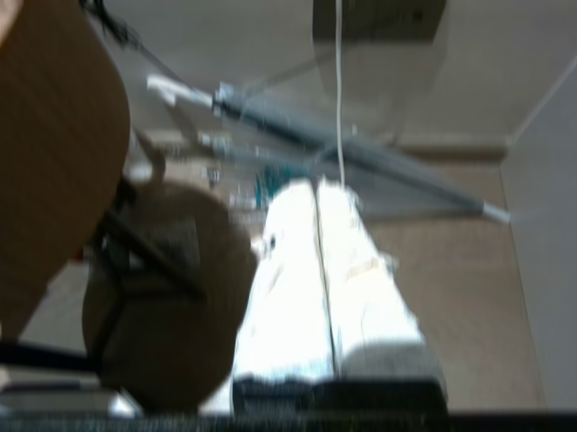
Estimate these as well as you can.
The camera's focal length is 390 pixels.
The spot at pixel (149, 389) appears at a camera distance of 66.8cm.
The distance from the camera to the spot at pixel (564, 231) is 59.8cm.
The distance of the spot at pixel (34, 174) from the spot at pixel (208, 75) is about 45.1cm.
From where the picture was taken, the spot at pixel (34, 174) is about 25.1cm away.
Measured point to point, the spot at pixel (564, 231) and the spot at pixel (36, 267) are 69.0cm apart.
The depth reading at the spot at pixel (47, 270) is 29.8cm.
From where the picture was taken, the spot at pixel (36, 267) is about 28.7cm away.
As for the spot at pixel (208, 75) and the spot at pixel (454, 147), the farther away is the spot at pixel (454, 147).
